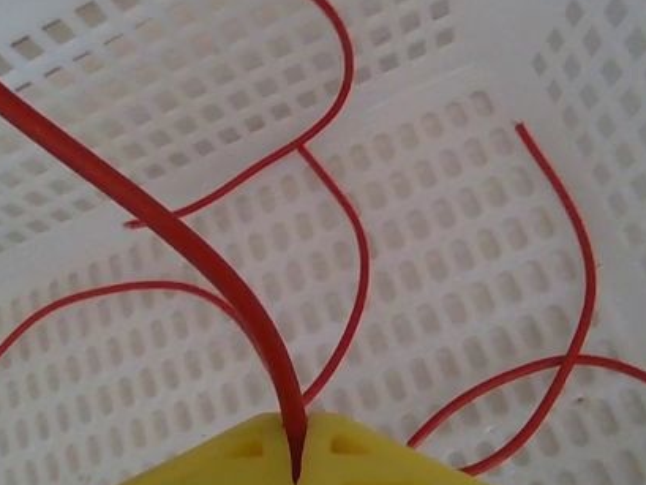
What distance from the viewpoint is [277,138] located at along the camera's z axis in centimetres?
23.1

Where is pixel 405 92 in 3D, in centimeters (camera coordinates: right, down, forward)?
(3.0, -5.4, 22.5)

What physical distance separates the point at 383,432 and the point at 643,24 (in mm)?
143

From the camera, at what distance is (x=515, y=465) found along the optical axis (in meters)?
0.200

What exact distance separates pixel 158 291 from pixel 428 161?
4.37 inches

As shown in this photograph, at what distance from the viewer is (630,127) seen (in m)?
0.174

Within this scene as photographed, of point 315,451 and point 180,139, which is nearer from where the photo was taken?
point 315,451

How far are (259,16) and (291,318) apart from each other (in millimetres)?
103

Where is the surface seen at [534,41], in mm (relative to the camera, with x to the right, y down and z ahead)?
(66, -63, 196)

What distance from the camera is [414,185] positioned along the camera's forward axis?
0.727 feet

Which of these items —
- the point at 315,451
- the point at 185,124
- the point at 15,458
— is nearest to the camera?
the point at 315,451

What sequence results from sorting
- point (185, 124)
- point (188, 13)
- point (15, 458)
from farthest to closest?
point (15, 458), point (185, 124), point (188, 13)

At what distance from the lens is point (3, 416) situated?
0.783ft

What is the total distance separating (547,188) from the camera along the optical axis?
0.212 metres

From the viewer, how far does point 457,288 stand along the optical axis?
0.213 meters

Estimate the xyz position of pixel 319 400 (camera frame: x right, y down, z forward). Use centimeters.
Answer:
(-0.1, 5.4, 21.5)

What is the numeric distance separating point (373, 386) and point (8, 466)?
0.475ft

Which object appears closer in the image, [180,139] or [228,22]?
[228,22]

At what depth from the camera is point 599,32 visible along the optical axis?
17.0cm

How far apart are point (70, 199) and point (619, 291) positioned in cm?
19.3

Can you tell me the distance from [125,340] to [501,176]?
0.492 ft

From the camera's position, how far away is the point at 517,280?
0.210 metres
